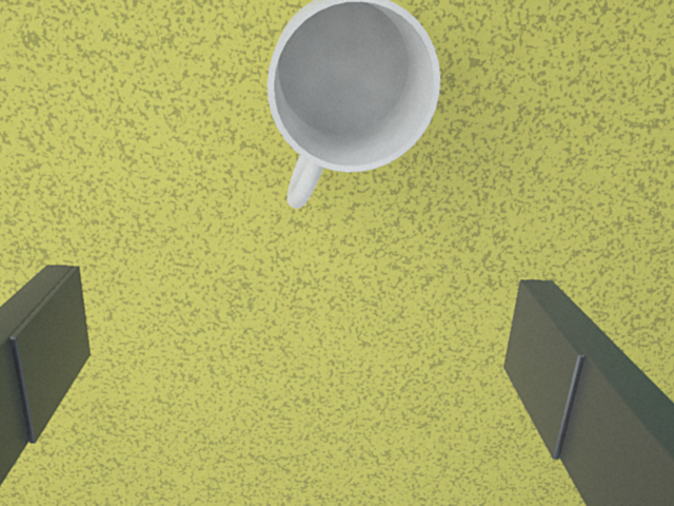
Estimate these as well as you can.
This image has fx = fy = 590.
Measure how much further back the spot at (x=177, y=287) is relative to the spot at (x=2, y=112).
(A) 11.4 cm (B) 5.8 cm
(B)
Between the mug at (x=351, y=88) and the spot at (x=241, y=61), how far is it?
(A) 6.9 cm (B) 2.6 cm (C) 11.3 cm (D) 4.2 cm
(A)
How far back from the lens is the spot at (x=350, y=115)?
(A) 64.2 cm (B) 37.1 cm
(B)
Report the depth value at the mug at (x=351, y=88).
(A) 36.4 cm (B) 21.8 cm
(A)
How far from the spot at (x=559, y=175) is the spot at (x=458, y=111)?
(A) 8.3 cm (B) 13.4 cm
(A)
